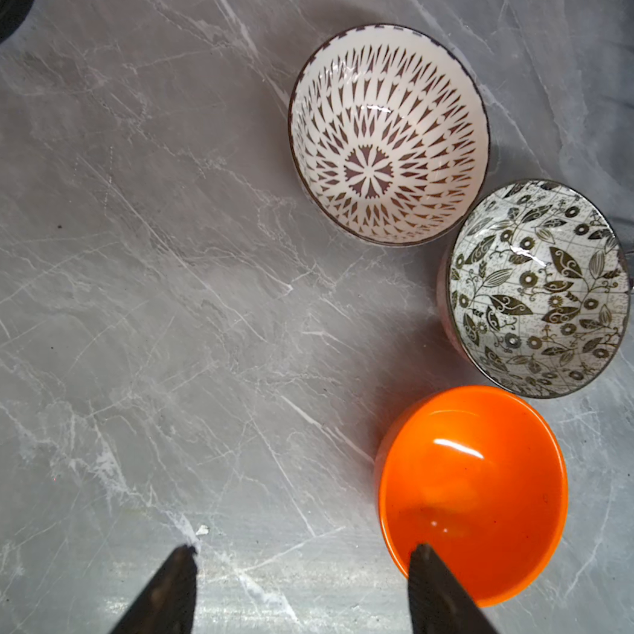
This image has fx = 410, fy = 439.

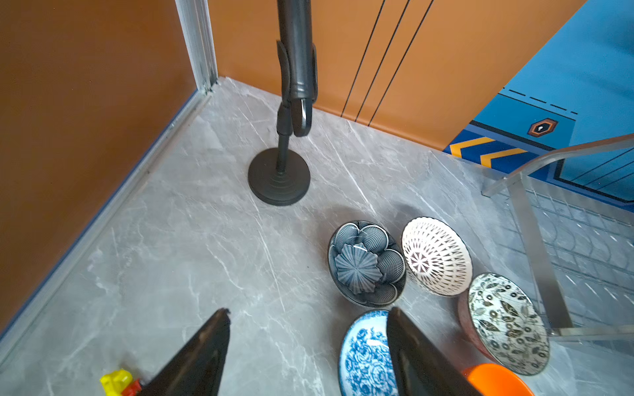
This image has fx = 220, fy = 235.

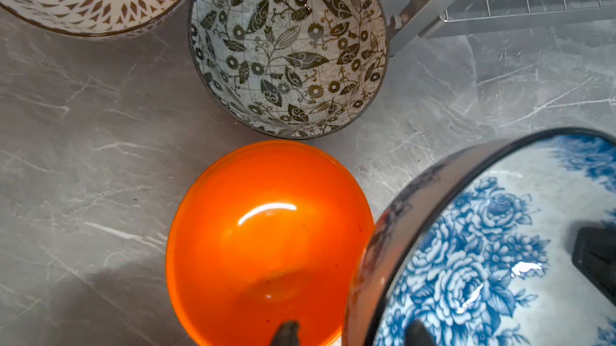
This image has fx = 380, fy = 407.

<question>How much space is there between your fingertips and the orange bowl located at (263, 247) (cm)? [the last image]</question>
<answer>15.5</answer>
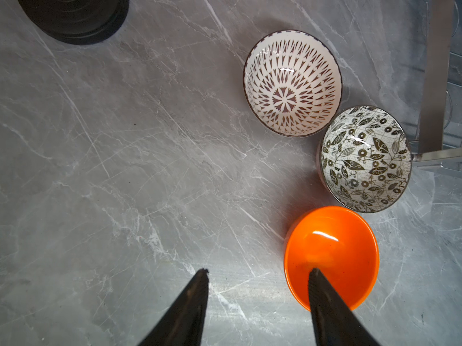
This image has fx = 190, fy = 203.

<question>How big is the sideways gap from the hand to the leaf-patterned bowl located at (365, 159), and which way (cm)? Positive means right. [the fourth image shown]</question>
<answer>14.6</answer>
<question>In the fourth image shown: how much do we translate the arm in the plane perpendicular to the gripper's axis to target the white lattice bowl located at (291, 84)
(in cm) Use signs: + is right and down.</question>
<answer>[4.2, -6.7]</answer>
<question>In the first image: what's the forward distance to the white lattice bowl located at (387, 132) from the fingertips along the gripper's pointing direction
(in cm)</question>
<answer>22.5</answer>
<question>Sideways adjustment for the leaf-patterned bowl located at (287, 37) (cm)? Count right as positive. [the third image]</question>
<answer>-4.6</answer>
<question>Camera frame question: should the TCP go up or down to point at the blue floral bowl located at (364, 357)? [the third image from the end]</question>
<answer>down</answer>
